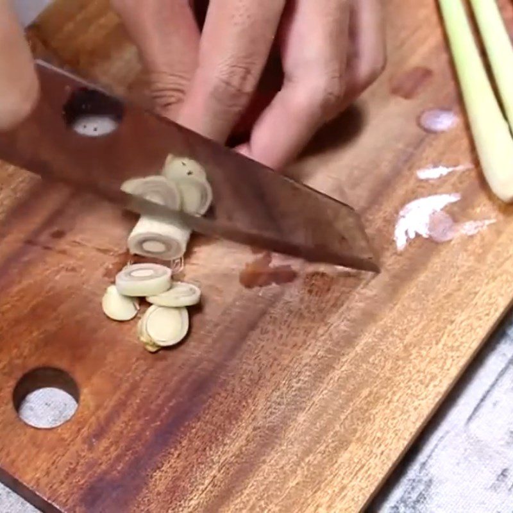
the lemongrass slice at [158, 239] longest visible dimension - 1.9 centimetres
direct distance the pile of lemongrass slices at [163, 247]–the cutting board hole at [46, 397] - 6.0 centimetres
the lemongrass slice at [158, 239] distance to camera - 45.9 centimetres
